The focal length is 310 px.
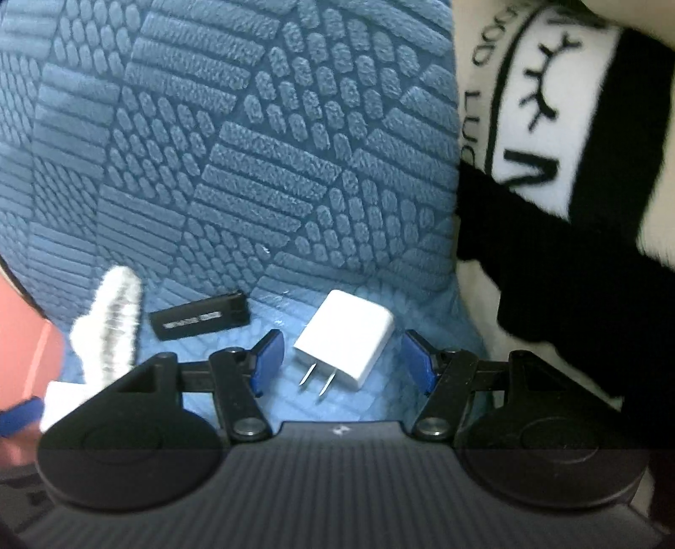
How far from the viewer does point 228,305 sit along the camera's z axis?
0.633ft

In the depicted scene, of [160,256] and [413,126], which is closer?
[413,126]

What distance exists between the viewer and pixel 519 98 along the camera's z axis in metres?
0.104

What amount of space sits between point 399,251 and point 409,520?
0.150 meters

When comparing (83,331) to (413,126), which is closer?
(413,126)

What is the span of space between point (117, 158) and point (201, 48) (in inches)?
2.91

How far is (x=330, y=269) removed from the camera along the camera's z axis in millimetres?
185

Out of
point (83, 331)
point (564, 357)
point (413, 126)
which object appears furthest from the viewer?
point (83, 331)

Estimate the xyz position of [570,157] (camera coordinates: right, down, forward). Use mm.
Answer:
(81, -38, 84)

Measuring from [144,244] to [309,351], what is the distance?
121 mm

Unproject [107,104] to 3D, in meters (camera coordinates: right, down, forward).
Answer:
(-0.113, -0.077, 0.102)

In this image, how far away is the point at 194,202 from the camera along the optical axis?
14.8 centimetres

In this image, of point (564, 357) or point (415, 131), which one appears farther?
point (415, 131)

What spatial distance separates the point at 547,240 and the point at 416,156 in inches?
2.78

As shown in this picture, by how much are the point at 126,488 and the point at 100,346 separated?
0.623 ft

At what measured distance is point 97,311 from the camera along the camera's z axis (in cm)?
16.9

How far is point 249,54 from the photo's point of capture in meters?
0.100

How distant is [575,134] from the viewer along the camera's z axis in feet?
0.264

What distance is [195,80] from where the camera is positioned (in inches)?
4.12

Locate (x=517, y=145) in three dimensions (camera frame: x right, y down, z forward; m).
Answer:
(0.073, -0.050, 0.108)

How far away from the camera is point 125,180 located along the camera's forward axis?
0.438ft

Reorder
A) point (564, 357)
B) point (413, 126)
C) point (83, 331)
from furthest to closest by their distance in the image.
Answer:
point (83, 331) → point (413, 126) → point (564, 357)

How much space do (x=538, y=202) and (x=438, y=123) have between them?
0.057 m
